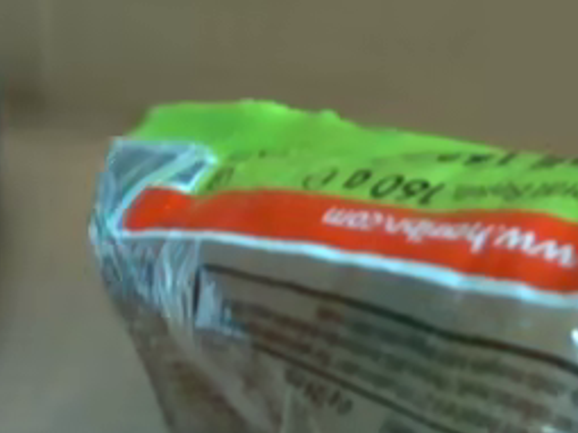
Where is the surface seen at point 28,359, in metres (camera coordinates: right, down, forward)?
(-0.104, 0.057, 0.298)

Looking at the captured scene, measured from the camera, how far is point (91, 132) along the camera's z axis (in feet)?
1.227

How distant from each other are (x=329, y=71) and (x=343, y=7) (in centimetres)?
3.6

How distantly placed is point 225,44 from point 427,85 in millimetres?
101

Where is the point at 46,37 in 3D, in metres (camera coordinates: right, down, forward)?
(-0.107, -0.079, 0.336)

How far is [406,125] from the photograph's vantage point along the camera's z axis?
0.387 m

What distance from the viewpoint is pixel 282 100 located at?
371 millimetres

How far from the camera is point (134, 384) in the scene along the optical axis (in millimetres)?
302

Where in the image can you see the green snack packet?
(454, 345)

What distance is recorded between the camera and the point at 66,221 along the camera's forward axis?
0.341 meters

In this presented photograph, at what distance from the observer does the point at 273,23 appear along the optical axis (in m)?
0.334

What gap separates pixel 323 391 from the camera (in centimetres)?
6.9

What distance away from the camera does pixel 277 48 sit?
0.345 m

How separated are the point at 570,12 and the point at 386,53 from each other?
86mm

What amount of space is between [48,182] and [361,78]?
0.512 feet
